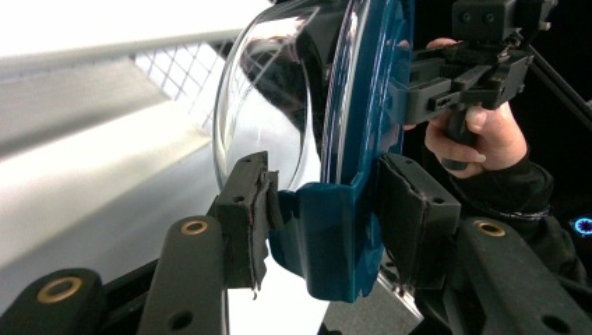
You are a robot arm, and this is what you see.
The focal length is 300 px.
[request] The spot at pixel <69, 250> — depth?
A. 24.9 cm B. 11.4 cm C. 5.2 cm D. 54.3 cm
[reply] A
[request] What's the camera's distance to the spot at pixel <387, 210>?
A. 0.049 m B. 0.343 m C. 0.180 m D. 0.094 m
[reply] D
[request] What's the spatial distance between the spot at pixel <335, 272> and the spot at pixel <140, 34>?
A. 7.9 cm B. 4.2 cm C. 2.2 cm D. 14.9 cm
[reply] D
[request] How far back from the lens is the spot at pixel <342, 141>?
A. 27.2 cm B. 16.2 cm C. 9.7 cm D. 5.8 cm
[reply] C
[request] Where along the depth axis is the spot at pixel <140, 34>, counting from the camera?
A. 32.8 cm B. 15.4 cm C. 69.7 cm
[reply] B
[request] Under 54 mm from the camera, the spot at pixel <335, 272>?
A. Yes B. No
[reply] B
